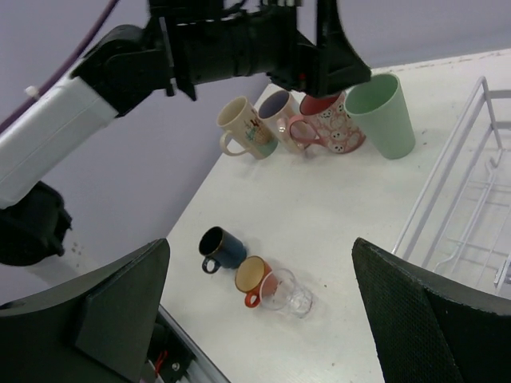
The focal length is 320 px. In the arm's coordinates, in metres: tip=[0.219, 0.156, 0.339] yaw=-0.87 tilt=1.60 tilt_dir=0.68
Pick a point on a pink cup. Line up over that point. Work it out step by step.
Pink cup: at (323, 115)
Where the gripper would land: (438, 371)
Error right in the picture ≈ -0.028 m
Error up in the picture ≈ 0.385 m
Picture right, in the arm's axes = (cos(yaw), sin(yaw)) = (cos(-0.87), sin(-0.87)) = (0.645, -0.764)
Picture up, in the arm's axes = (-sin(yaw), cos(yaw)) = (0.764, 0.645)
Move = error right * picture right + error up * picture up = -0.028 * (0.645, -0.764) + 0.385 * (0.764, 0.645) = (0.276, 0.270) m
New position = tip + move = (0.219, 0.156) + (0.276, 0.270) = (0.495, 0.426) m
Length of the move = sqrt(0.276^2 + 0.270^2) = 0.386 m
Lined up already (within 0.02 m)? 0.386 >= 0.02, so no
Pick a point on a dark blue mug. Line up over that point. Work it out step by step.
Dark blue mug: at (222, 249)
Where the gripper would land: (438, 371)
Error right in the picture ≈ -0.283 m
Error up in the picture ≈ 0.228 m
Picture right, in the arm's axes = (cos(yaw), sin(yaw)) = (cos(-0.87), sin(-0.87)) = (0.645, -0.764)
Picture up, in the arm's axes = (-sin(yaw), cos(yaw)) = (0.764, 0.645)
Move = error right * picture right + error up * picture up = -0.283 * (0.645, -0.764) + 0.228 * (0.764, 0.645) = (-0.008, 0.363) m
New position = tip + move = (0.219, 0.156) + (-0.008, 0.363) = (0.211, 0.519) m
Length of the move = sqrt((-0.008)^2 + 0.363^2) = 0.363 m
Lined up already (within 0.02 m)? 0.363 >= 0.02, so no
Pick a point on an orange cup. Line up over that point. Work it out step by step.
Orange cup: at (254, 269)
Where the gripper would land: (438, 371)
Error right in the picture ≈ -0.221 m
Error up in the picture ≈ 0.174 m
Picture right, in the arm's axes = (cos(yaw), sin(yaw)) = (cos(-0.87), sin(-0.87)) = (0.645, -0.764)
Picture up, in the arm's axes = (-sin(yaw), cos(yaw)) = (0.764, 0.645)
Move = error right * picture right + error up * picture up = -0.221 * (0.645, -0.764) + 0.174 * (0.764, 0.645) = (-0.010, 0.281) m
New position = tip + move = (0.219, 0.156) + (-0.010, 0.281) = (0.209, 0.437) m
Length of the move = sqrt((-0.010)^2 + 0.281^2) = 0.281 m
Lined up already (within 0.02 m)? 0.281 >= 0.02, so no
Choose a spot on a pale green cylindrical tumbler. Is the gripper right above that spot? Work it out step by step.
Pale green cylindrical tumbler: at (396, 137)
Where the gripper would land: (438, 371)
Error right in the picture ≈ 0.060 m (measured in the arm's xy plane; from this camera angle, the point appears left of the landing spot)
Error up in the picture ≈ 0.314 m
Picture right, in the arm's axes = (cos(yaw), sin(yaw)) = (cos(-0.87), sin(-0.87)) = (0.645, -0.764)
Picture up, in the arm's axes = (-sin(yaw), cos(yaw)) = (0.764, 0.645)
Move = error right * picture right + error up * picture up = 0.060 * (0.645, -0.764) + 0.314 * (0.764, 0.645) = (0.279, 0.157) m
New position = tip + move = (0.219, 0.156) + (0.279, 0.157) = (0.498, 0.313) m
Length of the move = sqrt(0.279^2 + 0.157^2) = 0.320 m
Lined up (within 0.02 m)? 0.320 >= 0.02, so no
